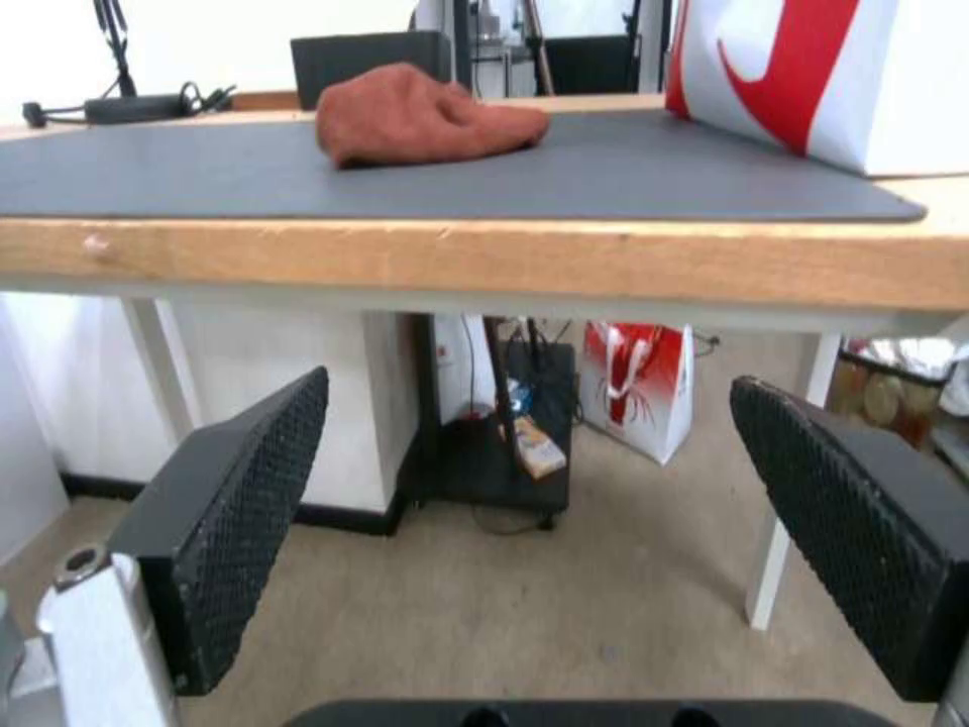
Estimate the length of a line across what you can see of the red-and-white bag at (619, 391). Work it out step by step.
True size: about 30.2 cm
Edge pixels: (580, 390), (691, 395)
Size in the image = sqrt((691 - 580)^2 + (395 - 390)^2) = 111 px
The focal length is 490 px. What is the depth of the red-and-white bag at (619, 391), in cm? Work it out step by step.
Distance from the camera = focal length * true size / size in the image = 490 * 30.2 / 111 = 133.3 cm
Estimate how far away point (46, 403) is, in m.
1.22
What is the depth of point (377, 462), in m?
1.10
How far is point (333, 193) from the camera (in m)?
0.26
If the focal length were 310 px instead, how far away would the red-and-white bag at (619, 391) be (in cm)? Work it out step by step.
Distance from the camera = focal length * true size / size in the image = 310 * 30.2 / 111 = 84.3 cm
